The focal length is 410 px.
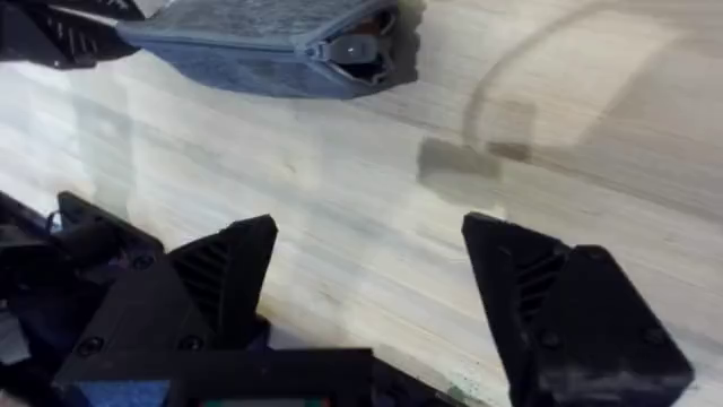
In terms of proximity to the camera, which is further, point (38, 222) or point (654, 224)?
point (38, 222)

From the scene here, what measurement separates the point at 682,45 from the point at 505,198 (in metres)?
0.140

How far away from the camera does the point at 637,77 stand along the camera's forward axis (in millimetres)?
253

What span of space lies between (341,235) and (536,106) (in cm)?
20.5

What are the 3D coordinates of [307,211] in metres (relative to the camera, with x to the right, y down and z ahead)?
(-0.058, 0.014, 0.405)

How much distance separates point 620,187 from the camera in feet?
0.907

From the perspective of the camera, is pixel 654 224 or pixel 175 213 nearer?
pixel 654 224

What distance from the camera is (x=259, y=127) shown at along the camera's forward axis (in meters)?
0.398

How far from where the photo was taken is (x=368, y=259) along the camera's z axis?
39.1 centimetres

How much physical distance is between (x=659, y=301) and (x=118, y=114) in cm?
56.3

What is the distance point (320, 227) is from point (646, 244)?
267mm

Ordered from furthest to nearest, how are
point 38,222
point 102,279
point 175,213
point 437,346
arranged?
point 38,222
point 102,279
point 175,213
point 437,346

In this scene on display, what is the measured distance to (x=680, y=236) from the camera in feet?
0.887

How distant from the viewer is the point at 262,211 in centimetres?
43.3

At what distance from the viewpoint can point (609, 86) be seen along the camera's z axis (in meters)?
0.261

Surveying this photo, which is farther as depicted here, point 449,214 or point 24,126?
point 24,126

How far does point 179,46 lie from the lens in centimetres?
29.4

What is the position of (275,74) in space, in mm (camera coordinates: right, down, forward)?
(-64, -86, 288)

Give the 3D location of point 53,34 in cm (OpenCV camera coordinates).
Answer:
(-23.7, -12.4, 31.2)

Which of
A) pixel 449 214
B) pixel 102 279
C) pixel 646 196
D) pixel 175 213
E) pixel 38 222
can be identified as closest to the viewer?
pixel 646 196

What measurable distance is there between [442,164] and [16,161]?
0.665 meters

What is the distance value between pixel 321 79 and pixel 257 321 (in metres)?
0.325

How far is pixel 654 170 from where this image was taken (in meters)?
0.265
